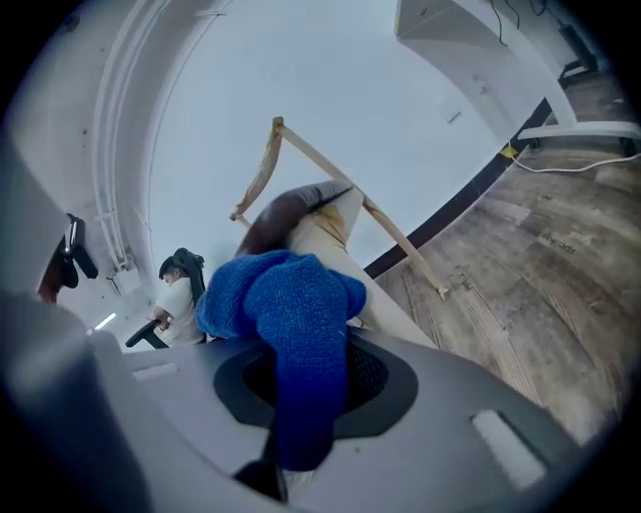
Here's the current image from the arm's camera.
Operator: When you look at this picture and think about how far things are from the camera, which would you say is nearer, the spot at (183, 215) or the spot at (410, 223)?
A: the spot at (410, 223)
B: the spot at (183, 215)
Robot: A: the spot at (410, 223)
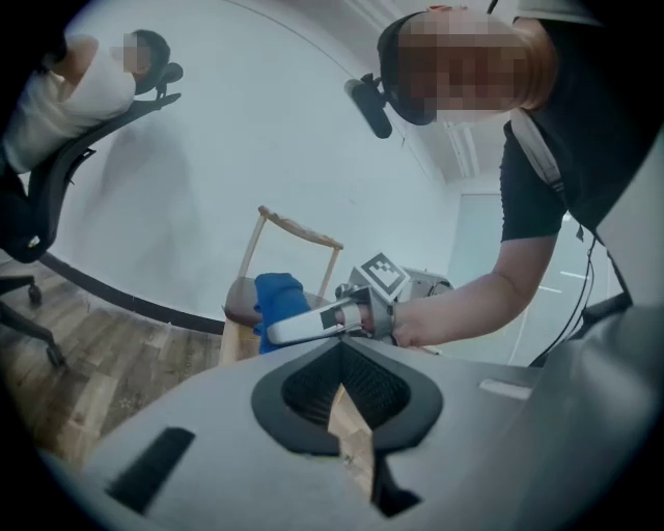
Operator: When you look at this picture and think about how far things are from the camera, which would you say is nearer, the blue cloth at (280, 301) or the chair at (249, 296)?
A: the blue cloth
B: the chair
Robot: A: the blue cloth
